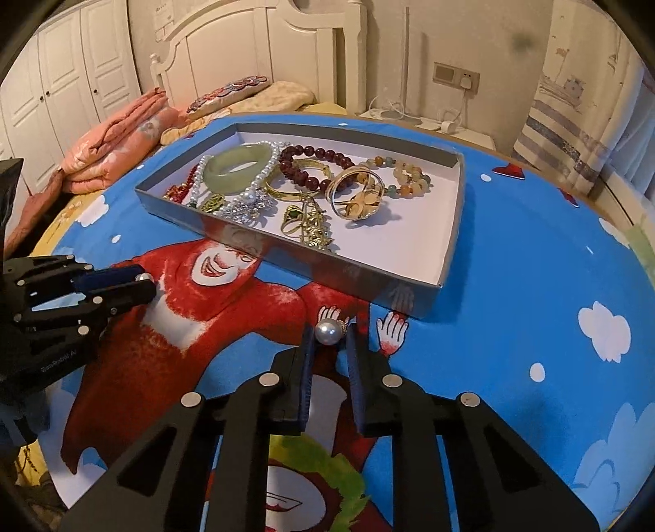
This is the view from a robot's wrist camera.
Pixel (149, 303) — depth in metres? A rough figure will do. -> 0.15
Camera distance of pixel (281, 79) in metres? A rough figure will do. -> 0.90
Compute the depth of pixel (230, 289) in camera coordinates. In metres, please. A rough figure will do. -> 0.15
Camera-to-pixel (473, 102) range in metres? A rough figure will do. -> 0.67
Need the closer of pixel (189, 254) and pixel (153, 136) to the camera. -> pixel (189, 254)
